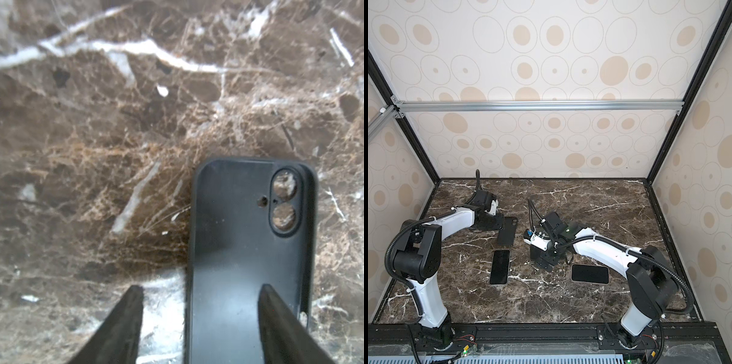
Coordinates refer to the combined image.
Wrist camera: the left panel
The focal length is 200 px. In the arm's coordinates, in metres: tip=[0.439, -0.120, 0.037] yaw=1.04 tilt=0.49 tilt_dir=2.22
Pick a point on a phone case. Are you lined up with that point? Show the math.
Phone case: at (244, 252)
Where the gripper would land: (188, 276)
Gap right in the image ≈ 0.033 m
Gap up in the image ≈ 0.010 m
Image right, in the arm's axes = (cos(yaw), sin(yaw)) = (cos(1.04), sin(1.04)) = (0.506, 0.862)
Image up, in the arm's axes = (-sin(yaw), cos(yaw)) = (-0.862, 0.506)
Move = gap right × image right + gap up × image up = 0.033 × (0.506, 0.862) + 0.010 × (-0.862, 0.506) = (0.008, 0.034) m
New position = tip + move = (0.439, -0.120) + (0.008, 0.034) = (0.447, -0.086) m
Length of the move = √(0.008² + 0.034²) = 0.035 m
Lined up (within 0.02 m)? 0.035 ≥ 0.02, so no
